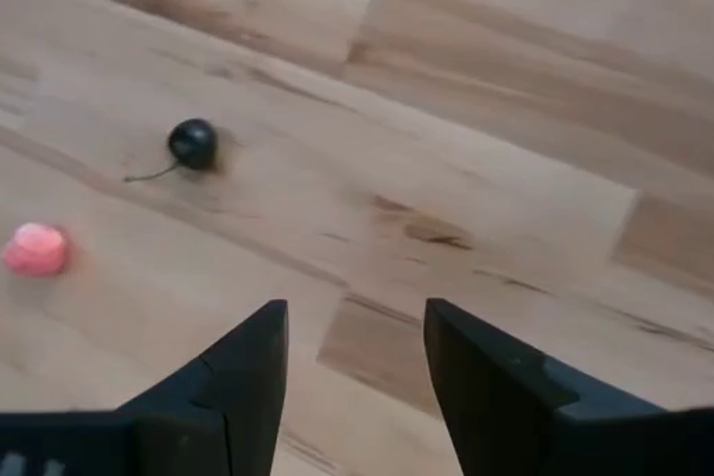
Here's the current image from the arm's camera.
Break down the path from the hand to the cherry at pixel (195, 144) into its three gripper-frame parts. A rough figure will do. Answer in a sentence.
The arm brings its fingertips to the cherry at pixel (195, 144) by translating the gripper 7 centimeters to the left, 2 centimeters up and 12 centimeters forward.
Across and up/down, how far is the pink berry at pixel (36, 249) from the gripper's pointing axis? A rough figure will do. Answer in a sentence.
The sideways and vertical offset from the gripper's axis to the pink berry at pixel (36, 249) is 16 centimeters to the left and 3 centimeters down.
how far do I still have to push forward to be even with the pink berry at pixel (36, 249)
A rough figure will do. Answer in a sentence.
The pink berry at pixel (36, 249) lies ahead of the gripper tips, along the gripper axis, by 13 centimeters.
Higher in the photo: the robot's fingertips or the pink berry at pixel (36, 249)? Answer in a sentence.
The pink berry at pixel (36, 249) is higher in the photo.
